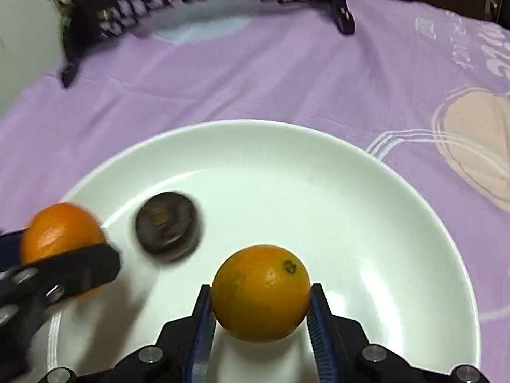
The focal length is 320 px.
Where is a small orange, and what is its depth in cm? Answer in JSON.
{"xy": [260, 292], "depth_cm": 10.2}
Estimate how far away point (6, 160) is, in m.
0.272
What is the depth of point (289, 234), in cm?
18.2
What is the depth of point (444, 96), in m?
0.253
